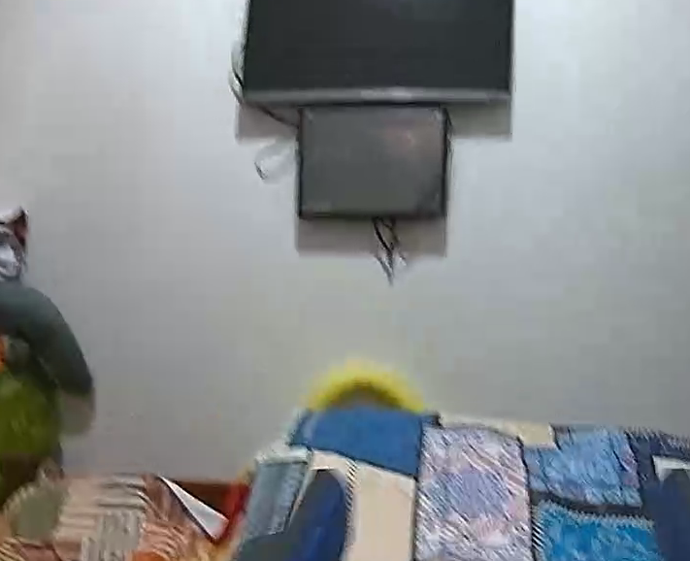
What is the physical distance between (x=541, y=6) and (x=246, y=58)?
0.836 m

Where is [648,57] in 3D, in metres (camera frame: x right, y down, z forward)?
(0.849, -0.682, 1.505)

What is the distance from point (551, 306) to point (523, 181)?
362 mm

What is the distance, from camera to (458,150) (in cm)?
159.5

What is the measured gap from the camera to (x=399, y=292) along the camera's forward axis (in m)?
1.653

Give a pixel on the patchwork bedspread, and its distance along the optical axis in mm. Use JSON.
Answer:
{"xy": [579, 549], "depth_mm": 725}

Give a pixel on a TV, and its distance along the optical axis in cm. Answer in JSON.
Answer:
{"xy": [380, 30], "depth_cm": 151.8}

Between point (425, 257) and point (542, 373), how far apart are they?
1.561 feet

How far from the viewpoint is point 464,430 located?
38.61 inches

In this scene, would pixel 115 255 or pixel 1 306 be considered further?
pixel 115 255

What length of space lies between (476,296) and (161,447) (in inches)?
42.19

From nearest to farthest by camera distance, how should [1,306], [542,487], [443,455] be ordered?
[542,487] → [443,455] → [1,306]

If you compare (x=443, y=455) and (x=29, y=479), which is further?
(x=29, y=479)

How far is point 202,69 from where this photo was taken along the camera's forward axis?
5.415ft

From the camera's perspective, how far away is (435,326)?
165.2 cm

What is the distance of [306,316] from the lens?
5.530 ft

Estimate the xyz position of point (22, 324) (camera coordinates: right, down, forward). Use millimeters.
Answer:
(-928, 100, 1515)

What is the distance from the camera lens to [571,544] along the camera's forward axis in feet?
2.415

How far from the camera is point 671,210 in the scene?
5.066ft
